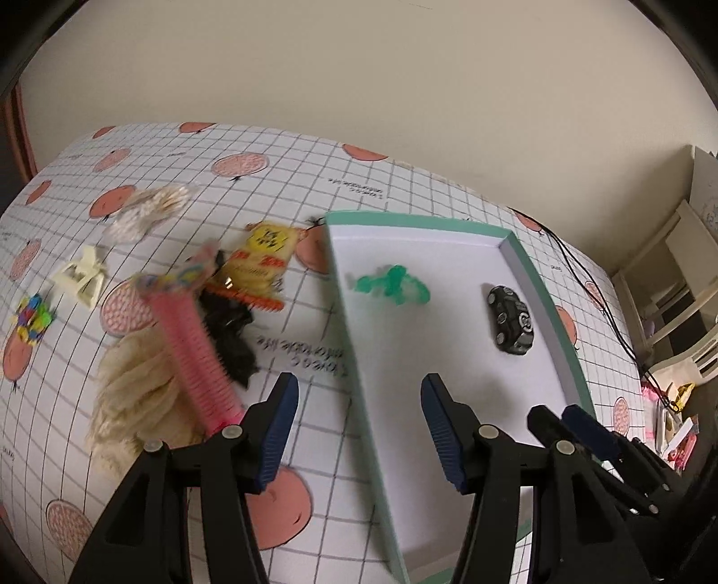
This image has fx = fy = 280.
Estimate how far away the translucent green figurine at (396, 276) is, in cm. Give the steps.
Actual size ≈ 2.9 cm
Opposite edges: (390, 297), (401, 265)
Size in the image = √((401 − 390)² + (297 − 265)²) = 34 px
Distance from the camera = focal length × actual size / size in the image = 280 × 2.9 / 34 = 23.9 cm
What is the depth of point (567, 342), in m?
0.22
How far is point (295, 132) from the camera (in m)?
0.37
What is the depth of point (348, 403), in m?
0.18
